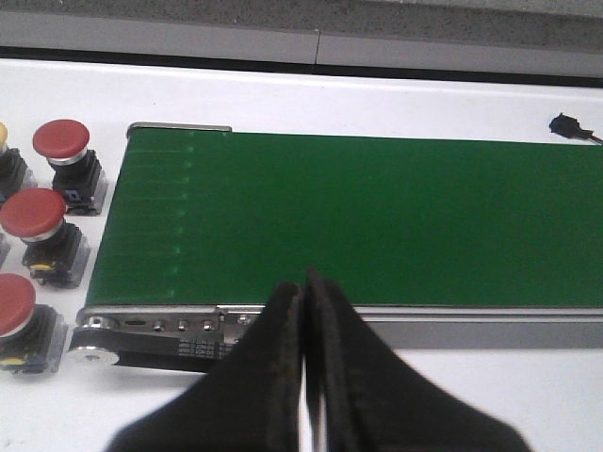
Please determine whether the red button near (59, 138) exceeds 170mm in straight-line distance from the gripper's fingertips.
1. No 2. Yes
2. Yes
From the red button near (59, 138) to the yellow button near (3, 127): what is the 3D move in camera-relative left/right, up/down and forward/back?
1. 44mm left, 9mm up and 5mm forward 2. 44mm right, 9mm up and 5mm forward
1. 44mm left, 9mm up and 5mm forward
